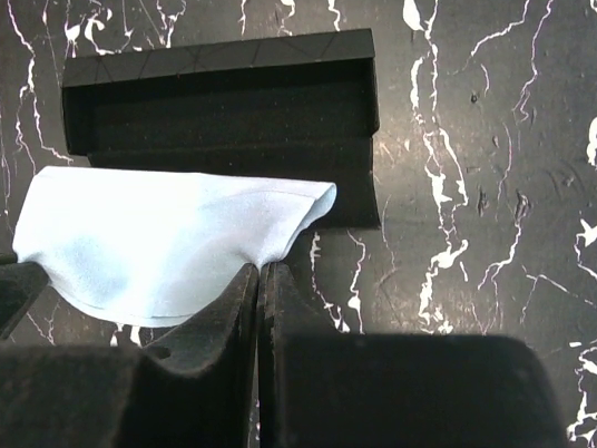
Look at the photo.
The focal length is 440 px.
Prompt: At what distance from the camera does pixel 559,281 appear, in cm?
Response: 24.6 cm

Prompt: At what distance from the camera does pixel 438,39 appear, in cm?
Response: 24.2 cm

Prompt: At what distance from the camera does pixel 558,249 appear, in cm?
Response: 24.5 cm

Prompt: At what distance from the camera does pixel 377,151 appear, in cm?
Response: 24.7 cm

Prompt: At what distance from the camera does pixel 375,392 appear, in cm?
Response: 3.3 cm

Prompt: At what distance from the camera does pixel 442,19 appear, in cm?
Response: 24.1 cm

